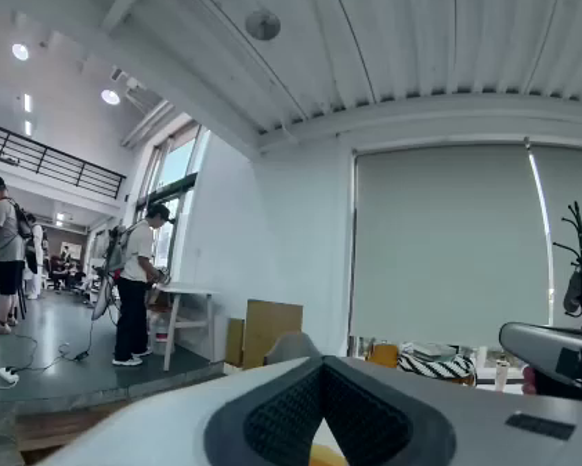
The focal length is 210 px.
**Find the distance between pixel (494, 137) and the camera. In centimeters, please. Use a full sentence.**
The camera is separated from pixel (494, 137) by 132.3 centimeters.

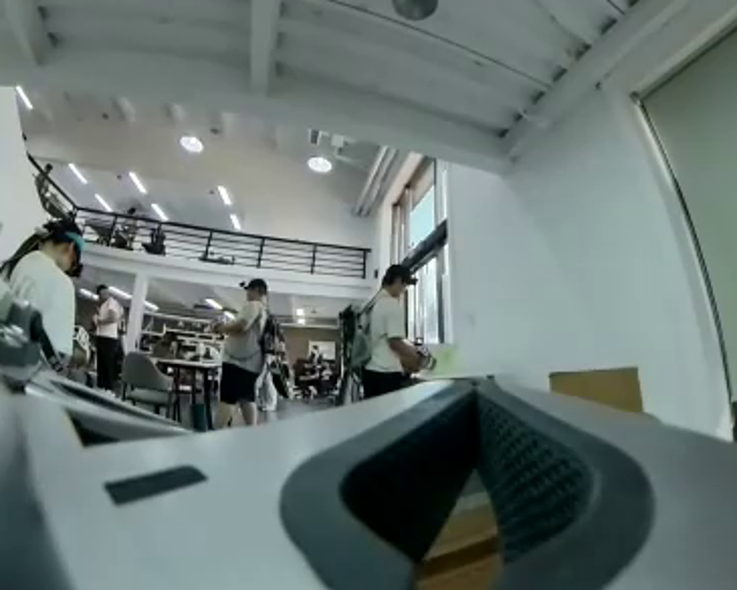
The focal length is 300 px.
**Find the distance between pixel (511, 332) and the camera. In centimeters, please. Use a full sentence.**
The camera is separated from pixel (511, 332) by 211.4 centimeters.

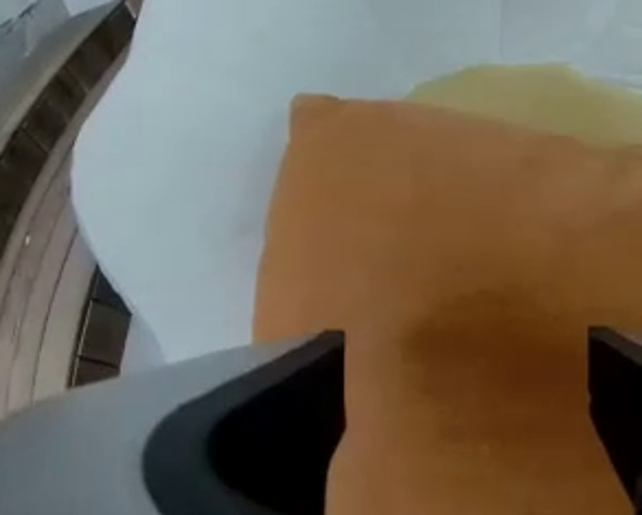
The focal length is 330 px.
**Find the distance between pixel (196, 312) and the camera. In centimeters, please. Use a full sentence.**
The camera is separated from pixel (196, 312) by 25.2 centimeters.

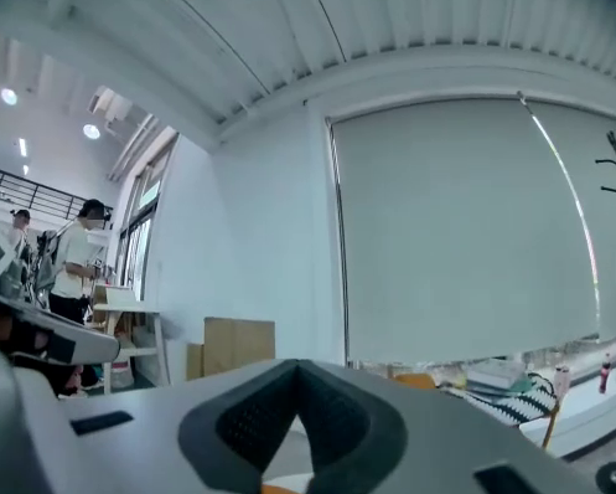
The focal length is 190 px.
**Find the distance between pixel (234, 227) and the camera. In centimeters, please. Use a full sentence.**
The camera is separated from pixel (234, 227) by 134.0 centimeters.

